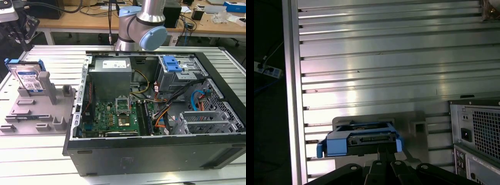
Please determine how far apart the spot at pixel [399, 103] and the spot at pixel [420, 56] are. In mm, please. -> 125
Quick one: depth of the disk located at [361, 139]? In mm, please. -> 208
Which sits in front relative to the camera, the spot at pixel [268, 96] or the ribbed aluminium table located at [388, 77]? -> ribbed aluminium table located at [388, 77]
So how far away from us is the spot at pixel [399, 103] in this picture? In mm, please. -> 365
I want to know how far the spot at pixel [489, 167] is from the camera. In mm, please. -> 244
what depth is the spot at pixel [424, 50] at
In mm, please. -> 372
